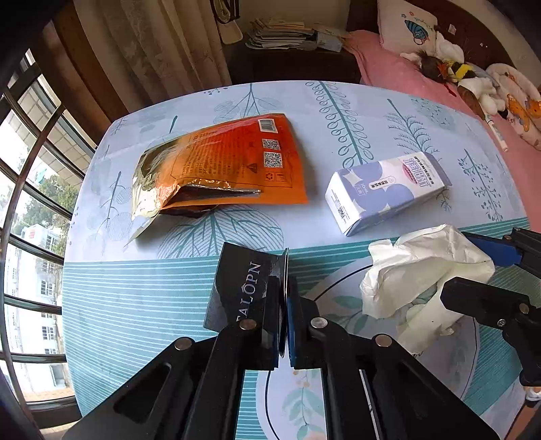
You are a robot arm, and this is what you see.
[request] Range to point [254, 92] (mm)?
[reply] 209 mm.
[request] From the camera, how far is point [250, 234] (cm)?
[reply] 14.7 cm.
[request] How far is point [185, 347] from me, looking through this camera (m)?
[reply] 0.062 m.
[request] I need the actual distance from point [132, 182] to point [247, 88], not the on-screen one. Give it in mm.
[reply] 174 mm.
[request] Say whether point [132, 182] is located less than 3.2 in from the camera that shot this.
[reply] No.
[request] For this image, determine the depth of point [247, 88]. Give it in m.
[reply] 0.214 m.
